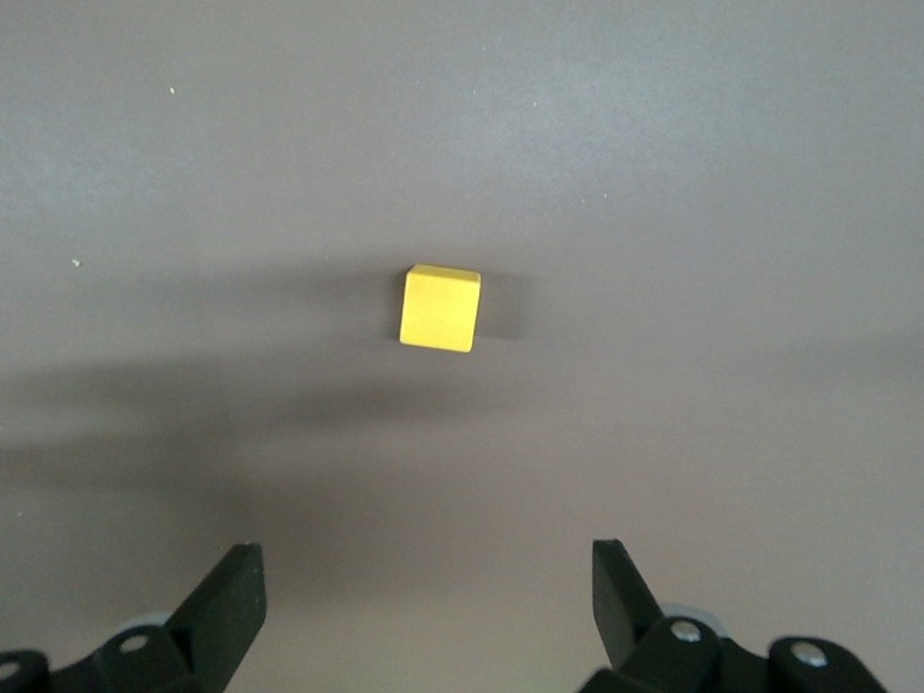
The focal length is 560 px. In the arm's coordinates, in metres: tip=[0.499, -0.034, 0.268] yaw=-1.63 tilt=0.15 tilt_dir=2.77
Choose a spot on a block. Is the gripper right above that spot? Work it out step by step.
Block: at (441, 295)
Where the gripper would land: (462, 349)
Offset right in the picture ≈ -0.014 m
Offset up in the picture ≈ 0.037 m
Picture right, in the arm's axes = (cos(yaw), sin(yaw)) = (cos(-1.63), sin(-1.63)) = (-0.059, -0.998)
Picture up, in the arm's axes = (-sin(yaw), cos(yaw)) = (0.998, -0.059)
Move = offset right × picture right + offset up × picture up = -0.014 × (-0.059, -0.998) + 0.037 × (0.998, -0.059) = (0.038, 0.012) m
Goal = tip + move = (0.499, -0.034) + (0.038, 0.012) = (0.537, -0.022) m
Length of the move = √(0.038² + 0.012²) = 0.040 m
Lined up (within 0.02 m)? 0.040 ≥ 0.02, so no
